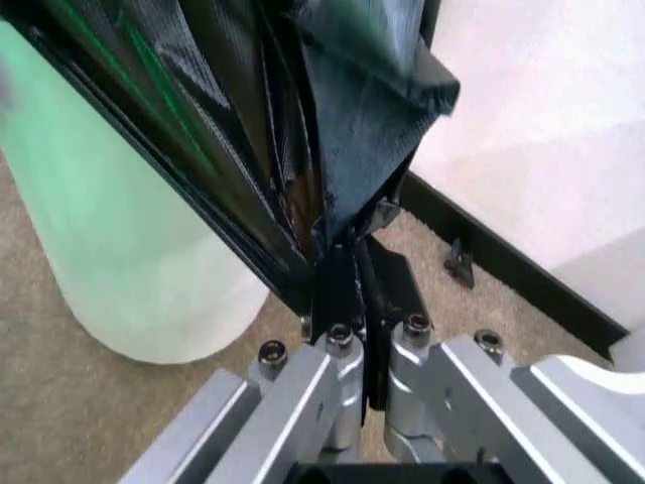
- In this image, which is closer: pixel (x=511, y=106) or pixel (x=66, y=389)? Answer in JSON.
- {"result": "pixel (x=66, y=389)"}
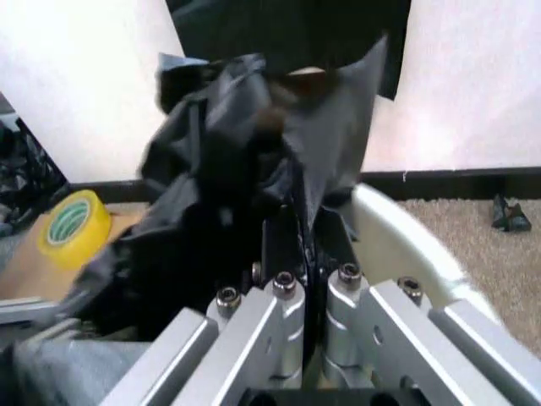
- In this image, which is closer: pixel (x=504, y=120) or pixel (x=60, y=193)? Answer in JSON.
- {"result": "pixel (x=504, y=120)"}
